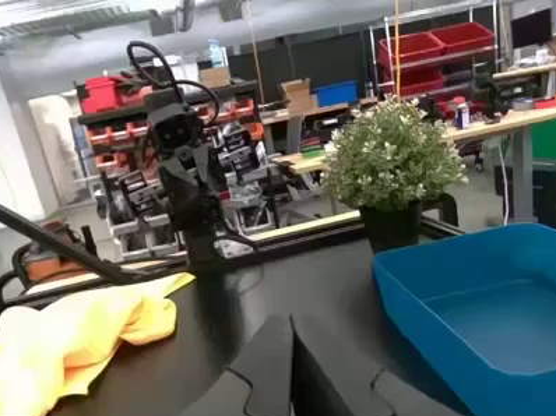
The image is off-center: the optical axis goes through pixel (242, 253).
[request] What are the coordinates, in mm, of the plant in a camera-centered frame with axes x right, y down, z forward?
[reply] (181, -115, 551)
